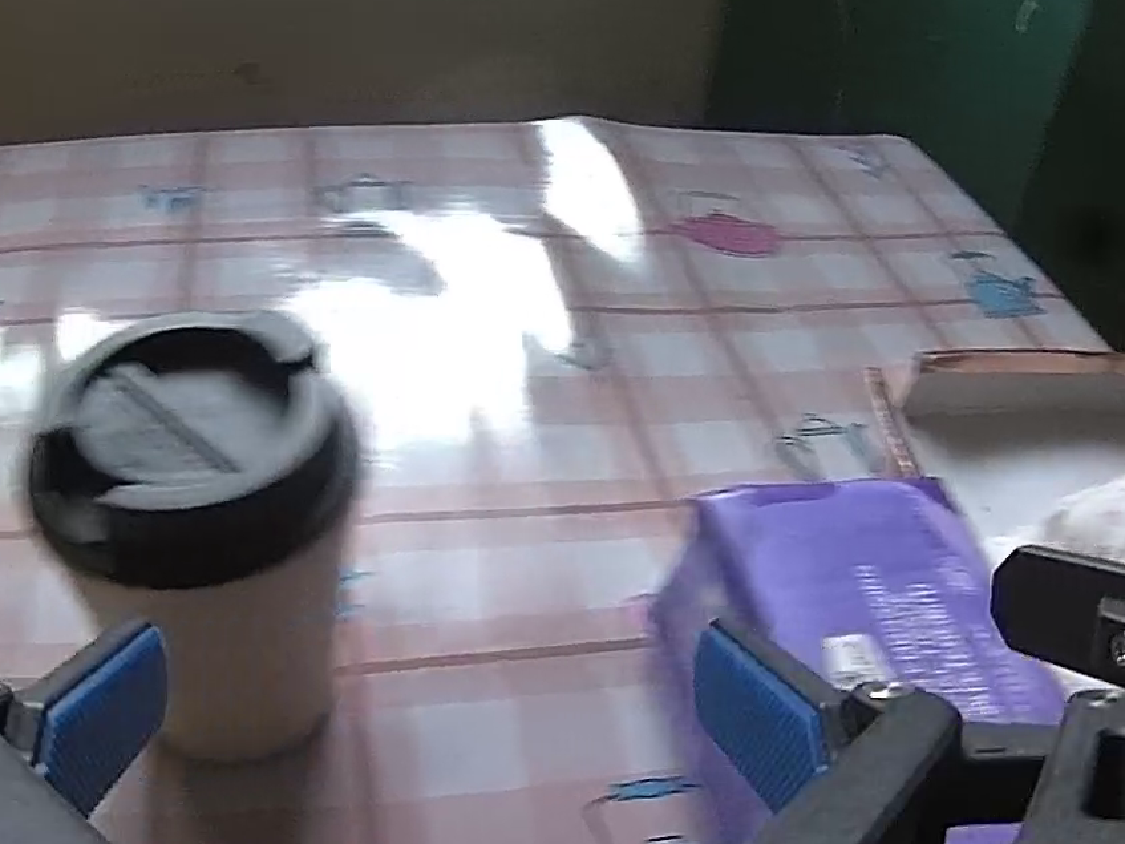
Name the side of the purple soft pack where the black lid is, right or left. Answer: Left
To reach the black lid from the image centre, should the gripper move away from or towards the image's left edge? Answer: Towards
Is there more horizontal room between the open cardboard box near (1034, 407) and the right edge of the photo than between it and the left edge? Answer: No
